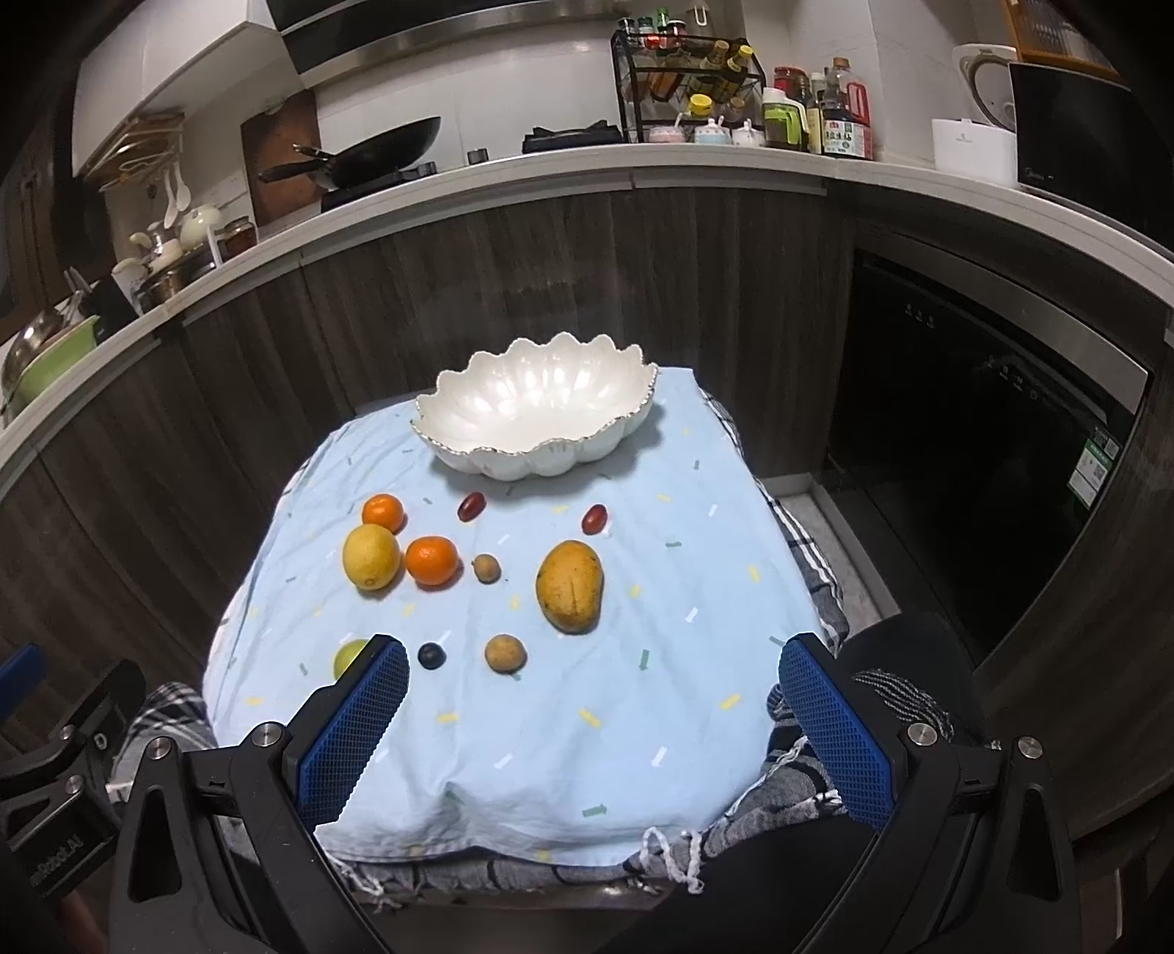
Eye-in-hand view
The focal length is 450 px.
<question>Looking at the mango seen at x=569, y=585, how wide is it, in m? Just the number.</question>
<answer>0.050</answer>
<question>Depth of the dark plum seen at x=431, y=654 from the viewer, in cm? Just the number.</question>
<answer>30.8</answer>
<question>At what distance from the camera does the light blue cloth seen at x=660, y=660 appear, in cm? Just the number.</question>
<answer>29.5</answer>
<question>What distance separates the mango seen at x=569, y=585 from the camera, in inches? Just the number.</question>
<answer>12.7</answer>
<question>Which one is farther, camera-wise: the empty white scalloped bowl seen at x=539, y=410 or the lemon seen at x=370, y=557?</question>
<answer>empty white scalloped bowl</answer>
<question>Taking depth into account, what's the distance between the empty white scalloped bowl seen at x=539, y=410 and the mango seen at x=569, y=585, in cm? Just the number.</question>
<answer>31.2</answer>
